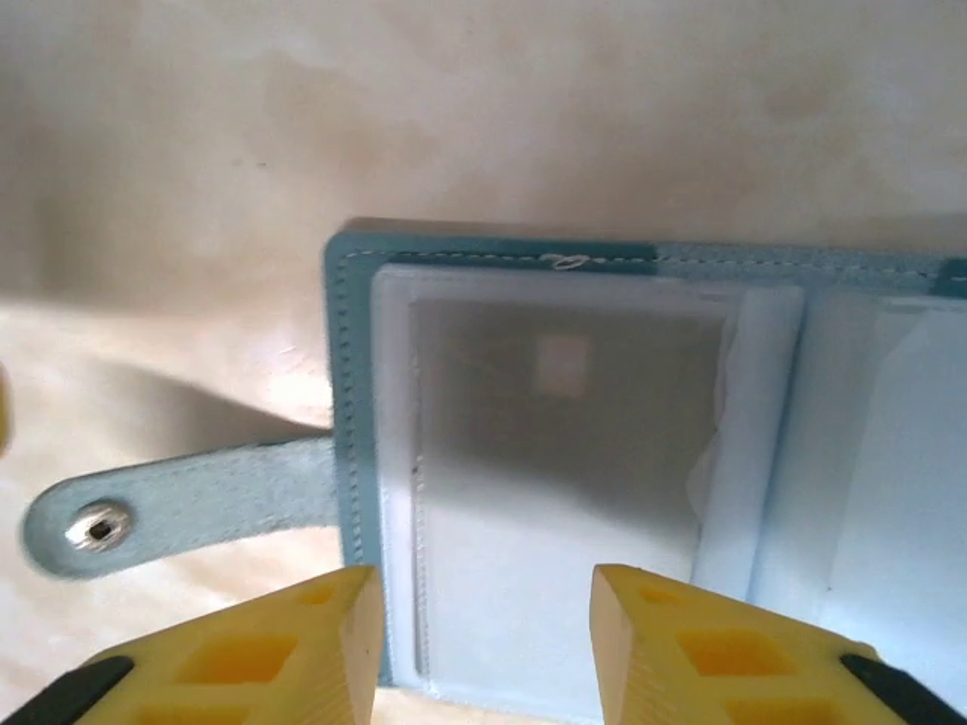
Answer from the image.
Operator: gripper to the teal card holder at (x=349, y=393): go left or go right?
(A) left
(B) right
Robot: (A)
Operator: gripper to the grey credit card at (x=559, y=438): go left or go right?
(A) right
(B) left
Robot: (A)
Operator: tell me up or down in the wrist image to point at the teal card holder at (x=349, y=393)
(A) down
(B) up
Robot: (B)
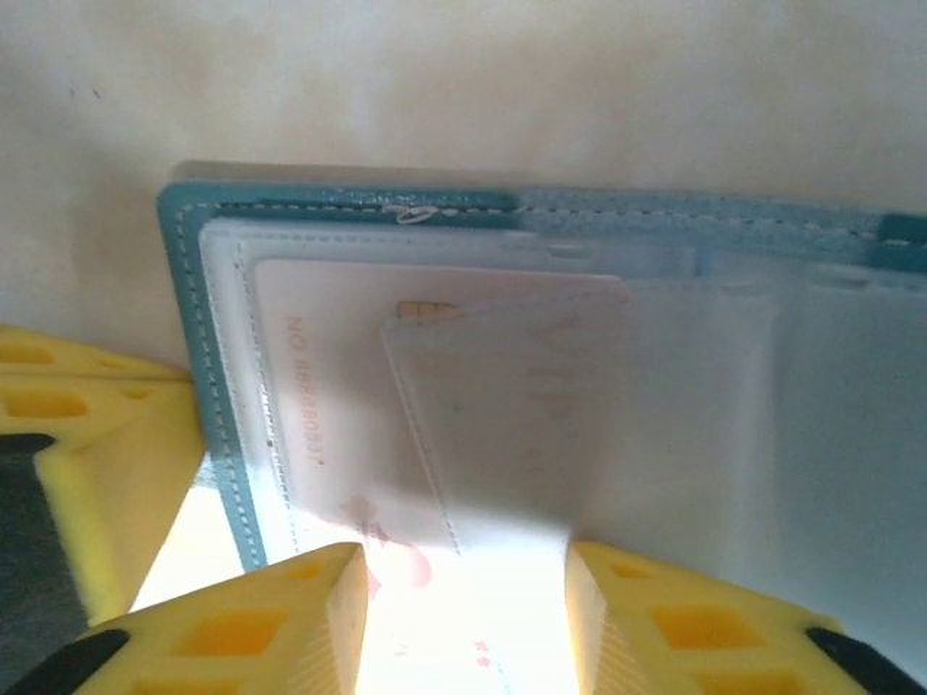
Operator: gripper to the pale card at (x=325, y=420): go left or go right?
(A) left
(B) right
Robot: (A)
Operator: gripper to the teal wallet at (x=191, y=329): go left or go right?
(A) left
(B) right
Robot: (A)
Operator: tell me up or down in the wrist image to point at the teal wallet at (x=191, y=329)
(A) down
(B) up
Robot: (B)
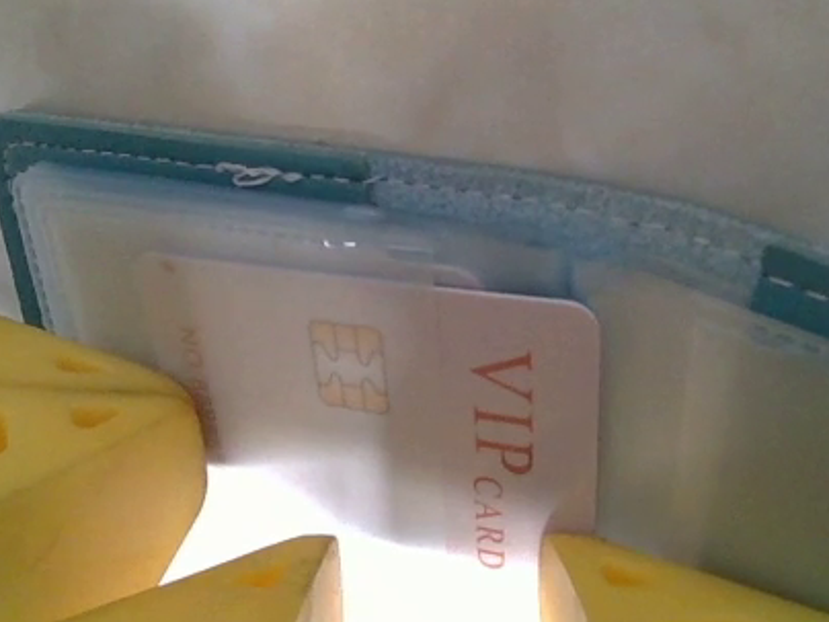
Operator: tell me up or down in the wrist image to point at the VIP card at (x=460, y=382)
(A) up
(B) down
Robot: (A)
